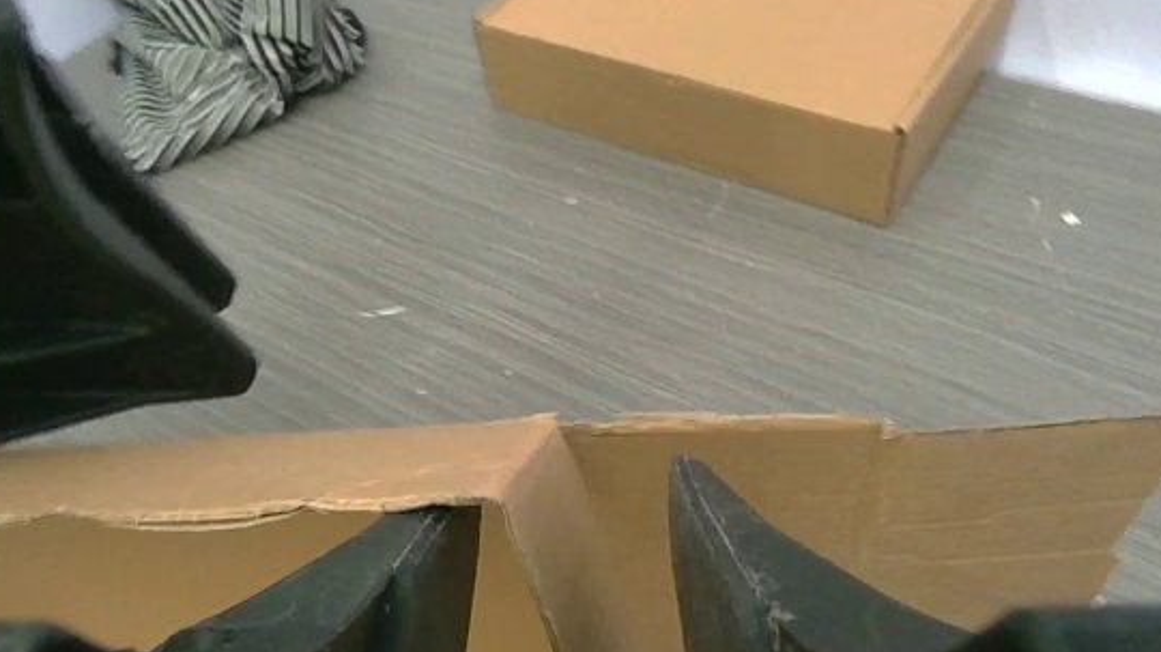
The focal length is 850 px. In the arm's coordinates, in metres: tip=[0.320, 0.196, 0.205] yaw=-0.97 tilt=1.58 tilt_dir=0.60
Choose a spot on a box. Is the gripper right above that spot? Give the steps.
Box: at (798, 57)
Where the gripper would land: (567, 470)
Gap right in the image ≈ 0.107 m
Gap up in the image ≈ 0.322 m
Image right, in the arm's axes = (cos(yaw), sin(yaw)) = (cos(-0.97), sin(-0.97)) = (0.565, -0.825)
Image up, in the arm's axes = (-sin(yaw), cos(yaw)) = (0.825, 0.565)
Move = gap right * image right + gap up * image up = 0.107 * (0.565, -0.825) + 0.322 * (0.825, 0.565) = (0.326, 0.094) m
Goal = tip + move = (0.320, 0.196) + (0.326, 0.094) = (0.646, 0.290) m
Length of the move = sqrt(0.326^2 + 0.094^2) = 0.339 m
Lined up (within 0.02 m)? 0.339 >= 0.02, so no
